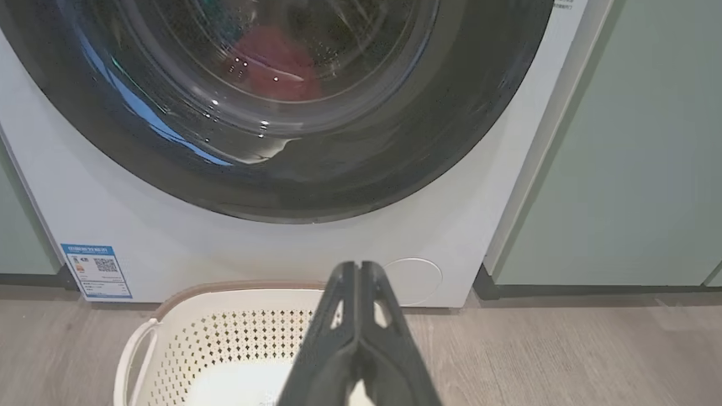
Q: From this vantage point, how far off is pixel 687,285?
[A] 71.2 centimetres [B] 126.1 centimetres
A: A
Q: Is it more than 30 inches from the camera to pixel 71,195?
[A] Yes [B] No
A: B
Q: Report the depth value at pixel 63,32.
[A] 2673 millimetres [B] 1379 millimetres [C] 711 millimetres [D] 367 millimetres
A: D
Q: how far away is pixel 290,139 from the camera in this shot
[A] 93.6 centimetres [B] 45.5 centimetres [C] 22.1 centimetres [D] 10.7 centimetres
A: B
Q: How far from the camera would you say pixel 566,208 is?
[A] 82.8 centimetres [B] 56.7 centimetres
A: B
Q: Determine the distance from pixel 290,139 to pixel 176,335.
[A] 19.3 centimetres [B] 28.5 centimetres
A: B
